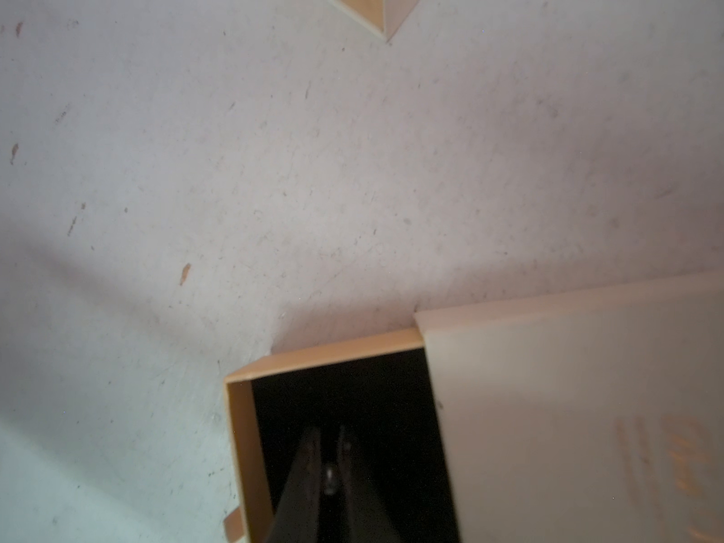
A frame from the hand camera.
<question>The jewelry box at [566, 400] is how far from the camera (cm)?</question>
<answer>It's roughly 8 cm from the lens.</answer>
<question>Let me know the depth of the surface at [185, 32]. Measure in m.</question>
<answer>About 0.13 m.</answer>
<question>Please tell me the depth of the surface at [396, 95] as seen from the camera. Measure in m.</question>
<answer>The surface at [396, 95] sits about 0.12 m away.</answer>
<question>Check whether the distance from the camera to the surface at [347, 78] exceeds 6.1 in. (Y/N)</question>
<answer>N</answer>
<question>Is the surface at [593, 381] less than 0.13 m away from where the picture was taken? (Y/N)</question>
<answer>Y</answer>
